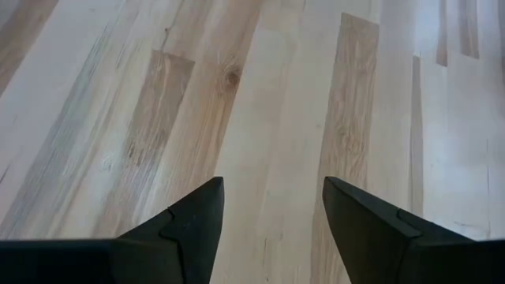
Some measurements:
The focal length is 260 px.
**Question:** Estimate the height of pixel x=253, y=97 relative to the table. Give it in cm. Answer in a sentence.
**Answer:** Its height is 0.0 cm.

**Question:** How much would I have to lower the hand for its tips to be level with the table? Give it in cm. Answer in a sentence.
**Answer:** The drop is 10.4 cm.

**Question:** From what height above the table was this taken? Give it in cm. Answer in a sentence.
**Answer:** The camera is at 21.1 cm.

